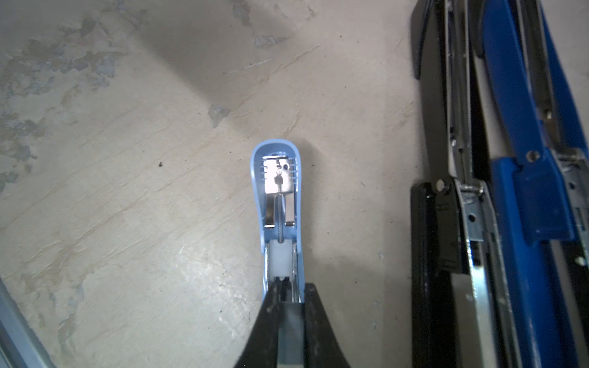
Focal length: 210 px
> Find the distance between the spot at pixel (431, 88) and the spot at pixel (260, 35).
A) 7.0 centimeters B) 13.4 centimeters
B)
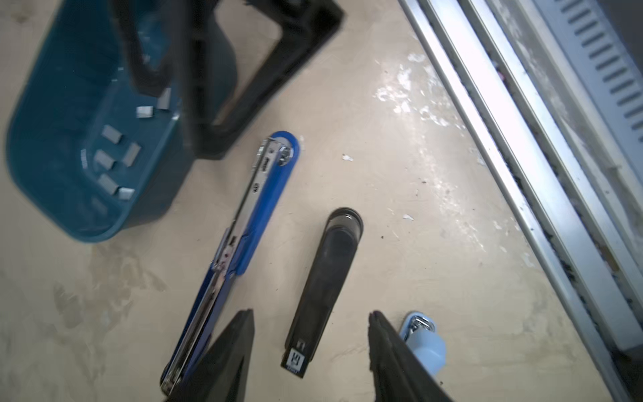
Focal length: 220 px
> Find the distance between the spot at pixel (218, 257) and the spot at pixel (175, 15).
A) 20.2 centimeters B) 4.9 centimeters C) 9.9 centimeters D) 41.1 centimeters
A)
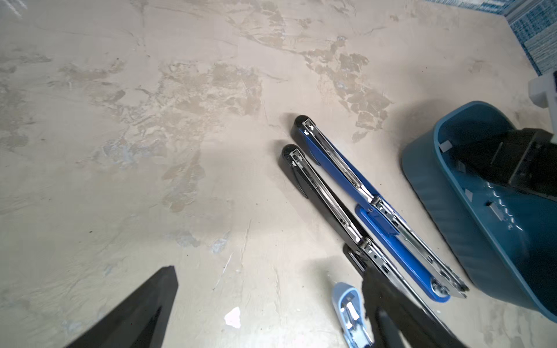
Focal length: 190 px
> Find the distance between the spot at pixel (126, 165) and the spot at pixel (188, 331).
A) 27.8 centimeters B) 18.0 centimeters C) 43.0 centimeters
B)
